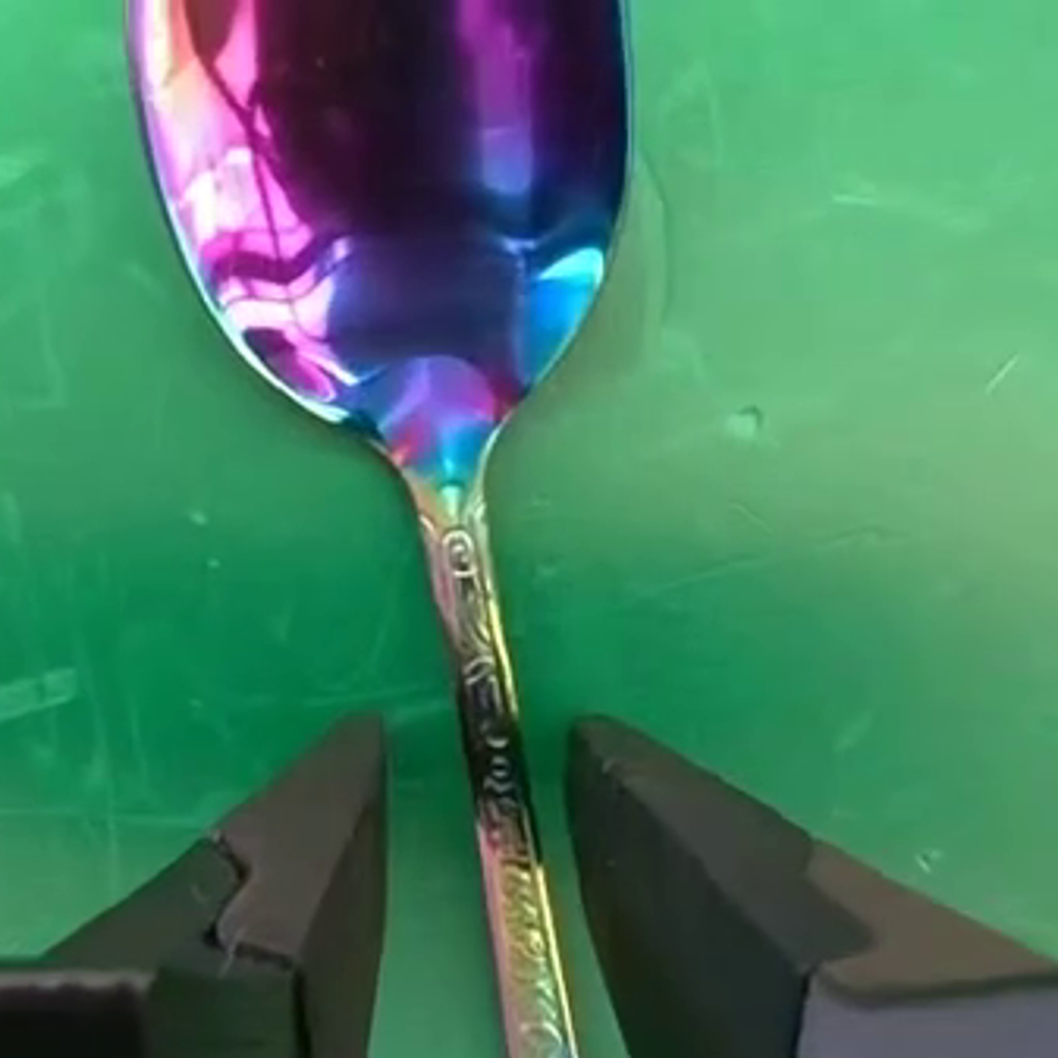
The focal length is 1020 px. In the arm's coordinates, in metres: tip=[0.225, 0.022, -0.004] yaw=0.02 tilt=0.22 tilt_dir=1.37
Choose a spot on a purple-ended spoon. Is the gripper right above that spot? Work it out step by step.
Purple-ended spoon: at (381, 189)
Where the gripper would land: (482, 750)
Offset right in the picture ≈ -0.010 m
Offset up in the picture ≈ 0.057 m
Picture right, in the arm's axes = (cos(yaw), sin(yaw)) = (cos(0.02), sin(0.02)) = (1.000, 0.020)
Picture up, in the arm's axes = (-sin(yaw), cos(yaw)) = (-0.020, 1.000)
Move = offset right × picture right + offset up × picture up = -0.010 × (1.000, 0.020) + 0.057 × (-0.020, 1.000) = (-0.011, 0.057) m
Goal = tip + move = (0.225, 0.022) + (-0.011, 0.057) = (0.214, 0.079) m
Length of the move = √((-0.011)² + 0.057²) = 0.058 m
Lined up (within 0.02 m)? 0.058 ≥ 0.02, so no
